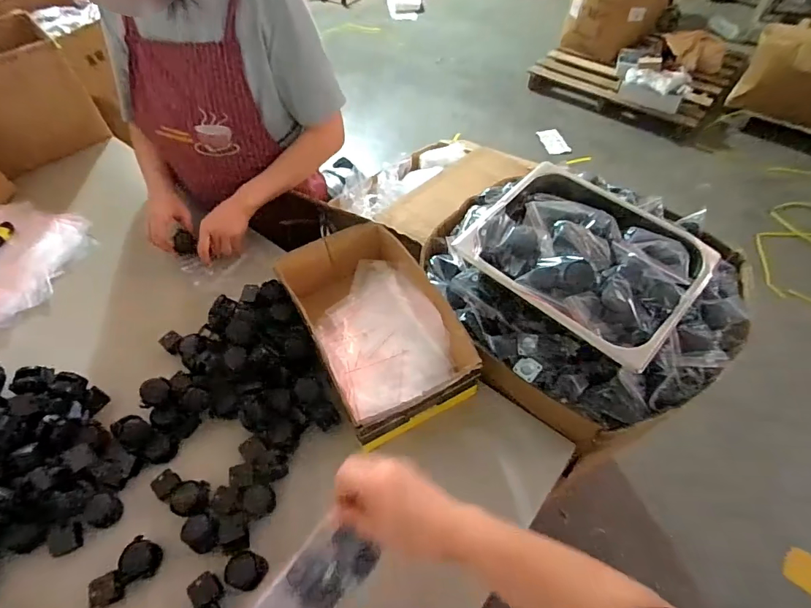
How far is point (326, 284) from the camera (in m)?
0.712
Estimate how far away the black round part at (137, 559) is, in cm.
58.9
